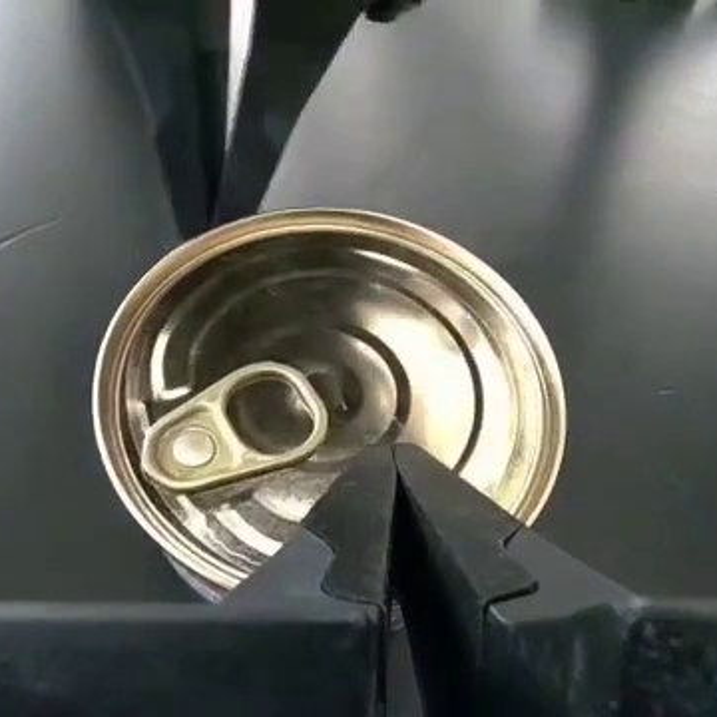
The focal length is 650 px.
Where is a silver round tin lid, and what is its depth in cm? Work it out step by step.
Location: (329, 295)
Endpoints: (96, 435), (543, 334)
Size in the image = √((543 - 96)² + (435 - 334)²) = 458 px
True size ≈ 8.3 cm
Depth = focal length × true size / size in the image = 650 × 8.3 / 458 = 11.8 cm
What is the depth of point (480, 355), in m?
0.12
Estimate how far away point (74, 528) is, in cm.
13.8
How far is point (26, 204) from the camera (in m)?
0.19
